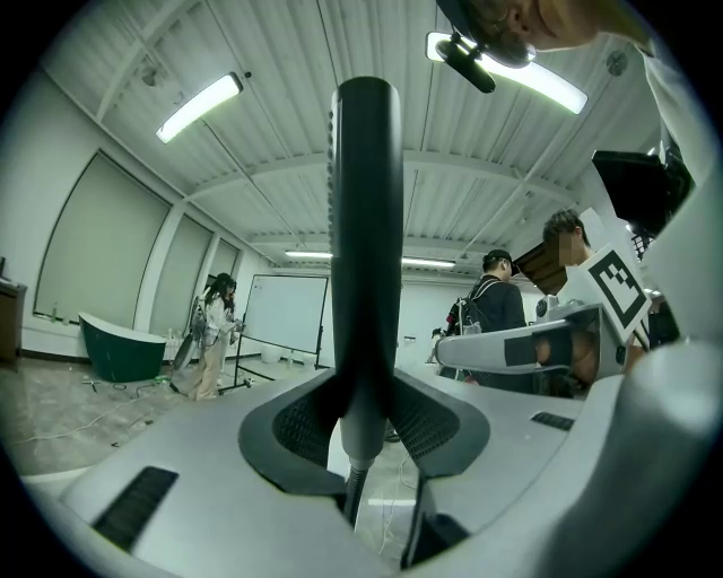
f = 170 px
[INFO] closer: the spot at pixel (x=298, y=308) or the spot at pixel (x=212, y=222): spot at pixel (x=298, y=308)
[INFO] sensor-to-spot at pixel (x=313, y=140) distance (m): 1.74
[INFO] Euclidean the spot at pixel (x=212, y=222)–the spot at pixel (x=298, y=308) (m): 3.01
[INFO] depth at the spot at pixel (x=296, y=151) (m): 1.90
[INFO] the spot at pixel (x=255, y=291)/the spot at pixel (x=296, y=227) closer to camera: spot at pixel (x=255, y=291)
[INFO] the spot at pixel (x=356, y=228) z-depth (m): 0.07
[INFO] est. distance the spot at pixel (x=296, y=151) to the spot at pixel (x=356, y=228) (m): 2.76
